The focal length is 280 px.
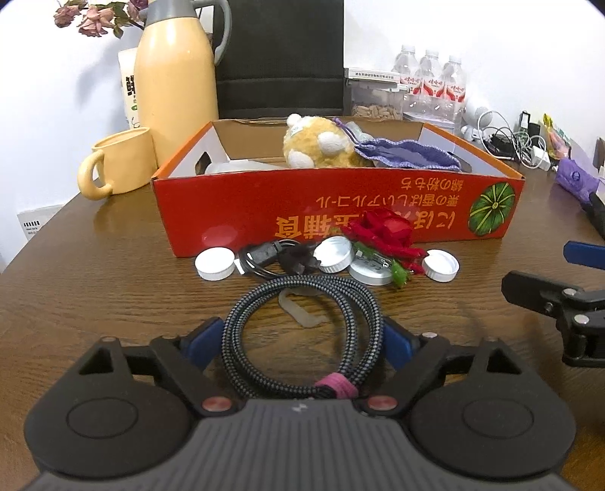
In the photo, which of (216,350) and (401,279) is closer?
(216,350)

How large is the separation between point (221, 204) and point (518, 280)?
0.195m

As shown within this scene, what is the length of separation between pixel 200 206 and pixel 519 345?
24.7 cm

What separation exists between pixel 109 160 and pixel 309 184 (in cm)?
30.1

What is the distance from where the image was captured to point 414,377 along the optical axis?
70 millimetres

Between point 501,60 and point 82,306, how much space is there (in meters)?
0.960

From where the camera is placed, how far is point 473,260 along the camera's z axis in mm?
216

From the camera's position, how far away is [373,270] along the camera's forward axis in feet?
0.638

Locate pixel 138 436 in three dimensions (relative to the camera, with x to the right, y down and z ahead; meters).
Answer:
(-0.034, 0.038, 0.042)

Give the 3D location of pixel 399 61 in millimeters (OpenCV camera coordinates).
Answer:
(227, -438, 511)

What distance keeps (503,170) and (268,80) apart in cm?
43.6

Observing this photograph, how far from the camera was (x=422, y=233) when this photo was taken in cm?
22.8

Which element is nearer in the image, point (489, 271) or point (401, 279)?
point (401, 279)

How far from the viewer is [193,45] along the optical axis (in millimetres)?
321

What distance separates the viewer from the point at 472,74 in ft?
1.702

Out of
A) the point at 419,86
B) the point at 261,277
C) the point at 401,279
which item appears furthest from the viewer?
the point at 419,86

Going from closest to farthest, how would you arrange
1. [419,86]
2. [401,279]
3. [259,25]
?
[401,279] → [259,25] → [419,86]

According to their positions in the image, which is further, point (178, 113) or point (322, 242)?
point (178, 113)

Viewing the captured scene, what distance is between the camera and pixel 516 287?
12.3 centimetres

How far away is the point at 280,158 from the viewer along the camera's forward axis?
1.311ft

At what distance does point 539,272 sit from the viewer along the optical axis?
0.202 metres

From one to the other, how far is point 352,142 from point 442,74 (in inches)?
20.96

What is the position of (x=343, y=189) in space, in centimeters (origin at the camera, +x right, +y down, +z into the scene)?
(3.0, -4.4, 19.4)
